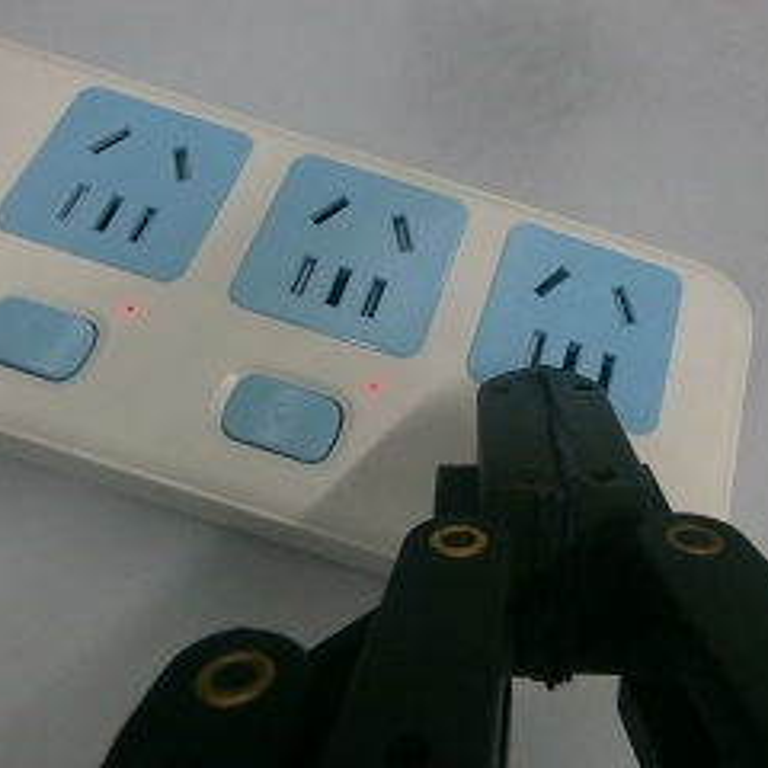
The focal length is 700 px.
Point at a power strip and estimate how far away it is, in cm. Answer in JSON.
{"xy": [161, 296], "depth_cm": 11.5}
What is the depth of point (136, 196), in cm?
12.1
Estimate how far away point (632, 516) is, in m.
0.078
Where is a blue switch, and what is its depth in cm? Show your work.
Position in the image: (283, 420)
Endpoints: (228, 400), (337, 436)
Size in pixels = √((337 − 228)² + (436 − 400)²) = 115 px
Actual size ≈ 1.8 cm
Depth = focal length × actual size / size in pixels = 700 × 1.8 / 115 = 11.0 cm
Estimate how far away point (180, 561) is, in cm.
12.7
